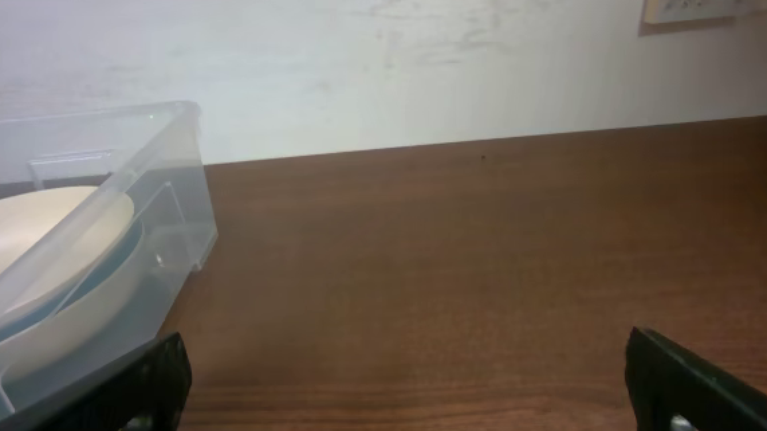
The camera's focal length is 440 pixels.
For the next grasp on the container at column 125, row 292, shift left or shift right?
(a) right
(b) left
(b)

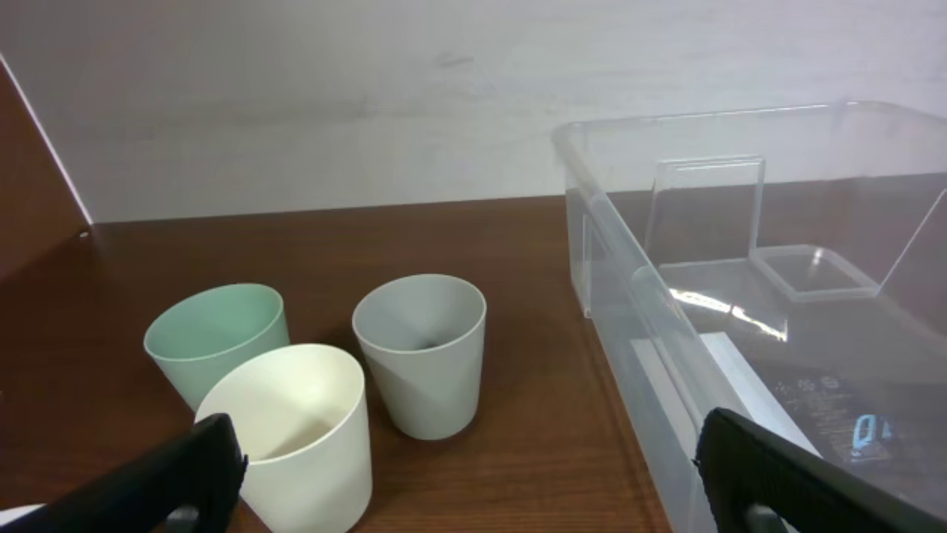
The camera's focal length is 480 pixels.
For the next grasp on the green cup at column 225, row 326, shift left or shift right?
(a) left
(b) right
(a)

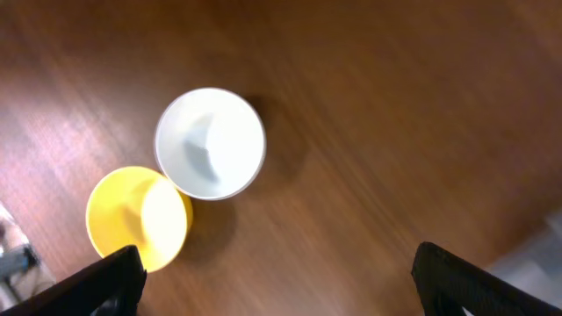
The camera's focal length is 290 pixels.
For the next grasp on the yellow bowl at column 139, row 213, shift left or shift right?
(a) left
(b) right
(a)

